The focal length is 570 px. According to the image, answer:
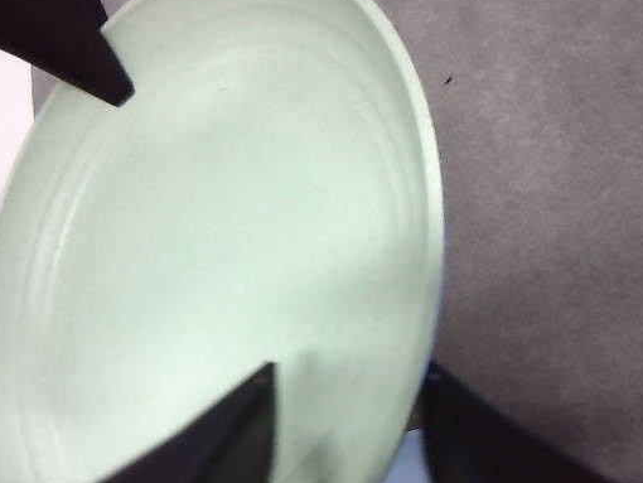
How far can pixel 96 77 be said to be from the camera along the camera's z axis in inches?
6.70

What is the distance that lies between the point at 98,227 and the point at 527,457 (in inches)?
5.94

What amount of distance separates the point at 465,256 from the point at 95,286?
0.217 meters

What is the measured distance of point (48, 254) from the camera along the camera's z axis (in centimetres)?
19.4

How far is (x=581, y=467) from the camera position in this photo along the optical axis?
81 millimetres

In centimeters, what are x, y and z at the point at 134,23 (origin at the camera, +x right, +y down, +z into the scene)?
(-5.1, -6.0, 16.4)

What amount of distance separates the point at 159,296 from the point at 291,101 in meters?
0.071

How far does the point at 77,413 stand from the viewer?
178mm

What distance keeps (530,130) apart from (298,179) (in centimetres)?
21.2

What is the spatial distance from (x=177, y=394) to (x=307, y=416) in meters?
0.054

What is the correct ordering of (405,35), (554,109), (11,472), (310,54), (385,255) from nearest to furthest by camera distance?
1. (385,255)
2. (310,54)
3. (11,472)
4. (554,109)
5. (405,35)

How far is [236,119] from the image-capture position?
16.0 cm

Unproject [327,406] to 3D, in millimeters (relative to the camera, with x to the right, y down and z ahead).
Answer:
(1, 36, 122)

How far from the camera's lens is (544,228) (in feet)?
0.993

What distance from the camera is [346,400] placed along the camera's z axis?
11.9 cm

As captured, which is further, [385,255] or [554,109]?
[554,109]

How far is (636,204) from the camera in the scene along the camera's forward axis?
27.1cm

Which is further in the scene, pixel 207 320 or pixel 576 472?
pixel 207 320

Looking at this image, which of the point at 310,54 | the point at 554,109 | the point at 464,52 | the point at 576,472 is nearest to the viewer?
the point at 576,472

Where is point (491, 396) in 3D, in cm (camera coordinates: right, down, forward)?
(9.5, 8.7, 31.5)

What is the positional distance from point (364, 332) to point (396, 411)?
0.022 m

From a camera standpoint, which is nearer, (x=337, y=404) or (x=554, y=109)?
(x=337, y=404)

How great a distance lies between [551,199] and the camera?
301 mm
